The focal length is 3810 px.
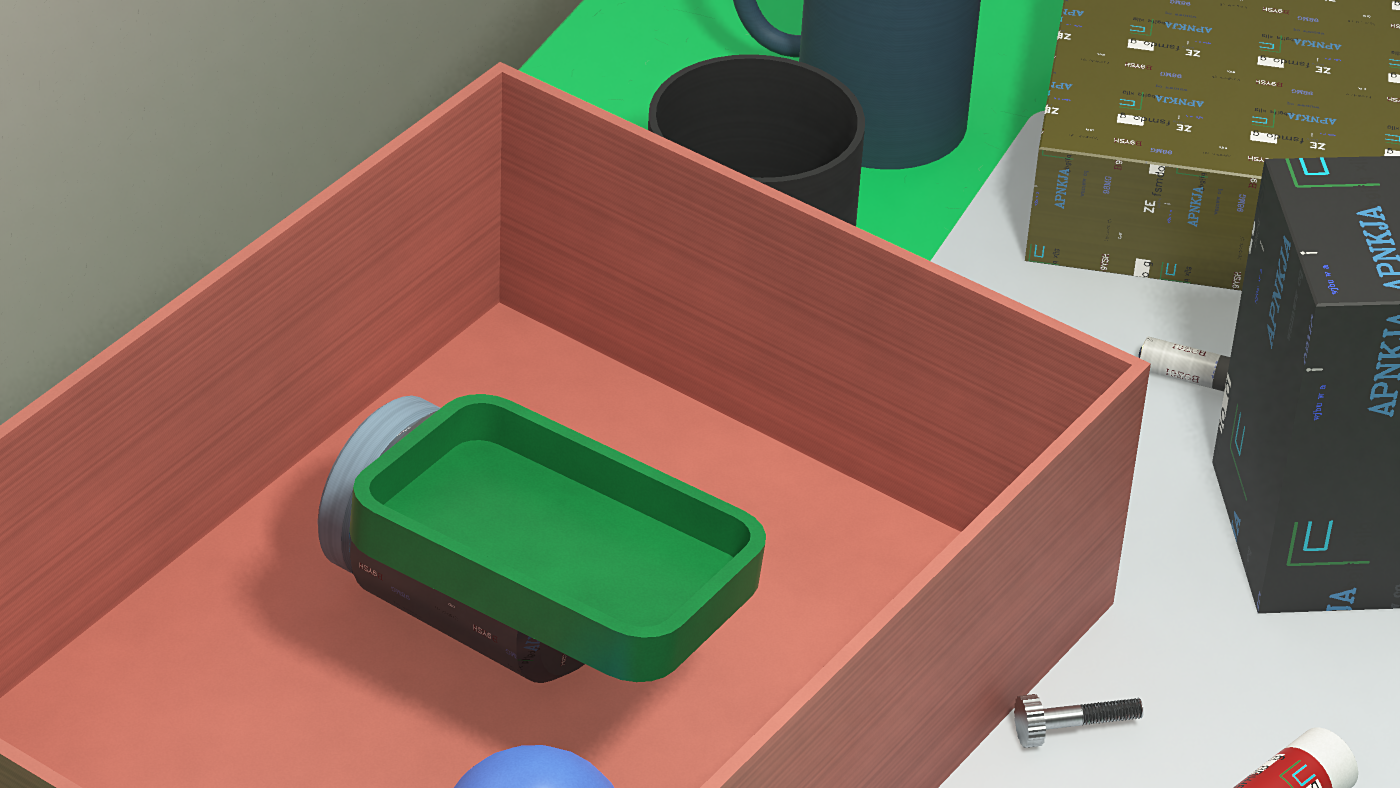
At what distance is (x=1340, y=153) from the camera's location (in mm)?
1591

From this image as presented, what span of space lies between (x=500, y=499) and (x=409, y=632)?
0.090 metres

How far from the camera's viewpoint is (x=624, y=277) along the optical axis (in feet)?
5.011

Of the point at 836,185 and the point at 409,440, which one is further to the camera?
the point at 836,185

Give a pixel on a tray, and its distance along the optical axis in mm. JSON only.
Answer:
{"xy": [558, 536], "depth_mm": 1352}

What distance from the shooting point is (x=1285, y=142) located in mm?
1595

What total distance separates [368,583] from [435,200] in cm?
17.6

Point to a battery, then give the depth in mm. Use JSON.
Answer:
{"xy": [1185, 363], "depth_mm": 1558}

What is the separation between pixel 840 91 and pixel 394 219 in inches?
7.89

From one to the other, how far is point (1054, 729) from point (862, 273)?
0.187 m

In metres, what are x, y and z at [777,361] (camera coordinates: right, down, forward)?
(0.031, -0.013, 1.499)

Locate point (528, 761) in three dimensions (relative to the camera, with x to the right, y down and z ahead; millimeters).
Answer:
(-58, 124, 1290)

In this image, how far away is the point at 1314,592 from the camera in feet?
4.779

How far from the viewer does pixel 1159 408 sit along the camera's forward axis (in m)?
1.554

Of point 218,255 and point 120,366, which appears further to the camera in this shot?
point 218,255

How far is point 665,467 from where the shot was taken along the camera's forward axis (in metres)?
1.508

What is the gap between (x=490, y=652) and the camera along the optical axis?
54.63 inches

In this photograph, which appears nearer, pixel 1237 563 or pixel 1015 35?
pixel 1237 563

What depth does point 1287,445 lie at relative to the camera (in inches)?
55.48
